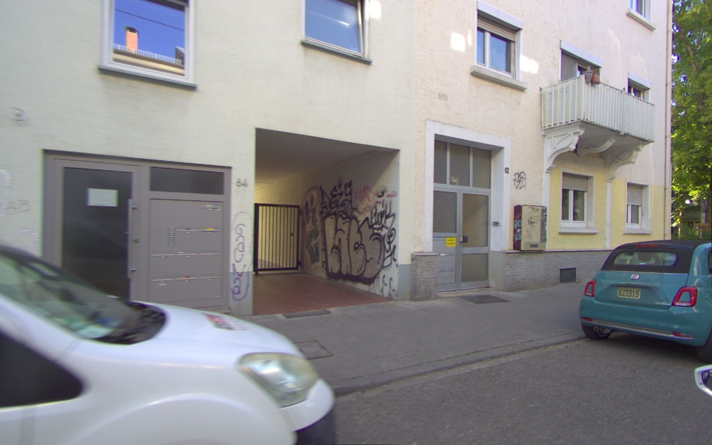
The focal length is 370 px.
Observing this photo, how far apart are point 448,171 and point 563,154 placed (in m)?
3.21

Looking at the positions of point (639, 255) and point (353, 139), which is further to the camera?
point (353, 139)

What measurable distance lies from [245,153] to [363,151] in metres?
3.13

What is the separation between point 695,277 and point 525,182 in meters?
4.74

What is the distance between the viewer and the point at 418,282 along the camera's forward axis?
718 centimetres

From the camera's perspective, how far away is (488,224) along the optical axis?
885cm

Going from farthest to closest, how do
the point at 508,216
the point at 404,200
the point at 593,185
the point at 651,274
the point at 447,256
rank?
the point at 593,185 → the point at 508,216 → the point at 447,256 → the point at 404,200 → the point at 651,274

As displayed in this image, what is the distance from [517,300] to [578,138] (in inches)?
212

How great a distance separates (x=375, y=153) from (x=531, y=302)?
14.3ft

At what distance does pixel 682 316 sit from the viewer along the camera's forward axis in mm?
4400

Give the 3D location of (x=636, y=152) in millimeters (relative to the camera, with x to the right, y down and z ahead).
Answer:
(9221, -2327, 12126)

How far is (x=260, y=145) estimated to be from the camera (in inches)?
305

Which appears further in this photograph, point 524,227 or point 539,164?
point 539,164

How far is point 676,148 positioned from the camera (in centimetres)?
1533

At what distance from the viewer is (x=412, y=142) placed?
23.7ft

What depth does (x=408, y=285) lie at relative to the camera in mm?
7225

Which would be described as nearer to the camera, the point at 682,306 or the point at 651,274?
the point at 682,306

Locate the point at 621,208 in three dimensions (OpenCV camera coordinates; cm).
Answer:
(832, -50, 1156)

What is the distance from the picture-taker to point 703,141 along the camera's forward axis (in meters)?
14.7

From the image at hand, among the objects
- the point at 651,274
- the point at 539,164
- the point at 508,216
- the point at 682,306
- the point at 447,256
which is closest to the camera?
the point at 682,306

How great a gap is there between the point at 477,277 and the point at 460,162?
3.02m

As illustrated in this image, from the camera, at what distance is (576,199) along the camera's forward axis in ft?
36.1

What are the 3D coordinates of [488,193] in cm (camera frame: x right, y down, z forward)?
(312, -73, 880)
